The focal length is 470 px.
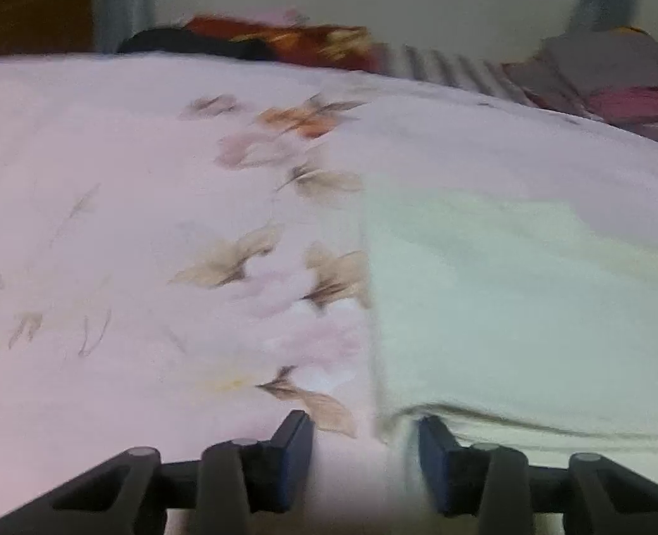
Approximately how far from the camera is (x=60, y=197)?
0.24 meters

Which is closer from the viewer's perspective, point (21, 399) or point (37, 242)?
point (21, 399)

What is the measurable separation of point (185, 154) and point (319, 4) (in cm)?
166.1

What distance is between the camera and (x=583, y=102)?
1.22 meters

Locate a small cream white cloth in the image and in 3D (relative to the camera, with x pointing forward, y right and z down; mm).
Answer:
[555, 301], at (216, 113, 15)

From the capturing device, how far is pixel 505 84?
144.3cm

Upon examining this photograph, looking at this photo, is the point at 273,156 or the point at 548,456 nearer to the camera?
the point at 548,456

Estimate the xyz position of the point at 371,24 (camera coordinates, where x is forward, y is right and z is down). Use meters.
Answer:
(1.680, 0.150, -0.965)

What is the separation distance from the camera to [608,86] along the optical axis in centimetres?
118.2

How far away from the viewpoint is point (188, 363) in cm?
17.3

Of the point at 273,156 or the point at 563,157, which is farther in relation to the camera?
the point at 563,157

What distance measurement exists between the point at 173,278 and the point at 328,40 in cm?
117.6

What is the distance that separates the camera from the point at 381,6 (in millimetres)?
1637

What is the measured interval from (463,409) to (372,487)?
0.05 m

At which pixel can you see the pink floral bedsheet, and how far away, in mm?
(60, 214), 232 mm

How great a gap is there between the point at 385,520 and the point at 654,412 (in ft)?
0.43

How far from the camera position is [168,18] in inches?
64.92

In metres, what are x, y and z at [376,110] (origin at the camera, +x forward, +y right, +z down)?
(0.365, 0.036, -0.127)

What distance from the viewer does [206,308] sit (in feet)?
0.64
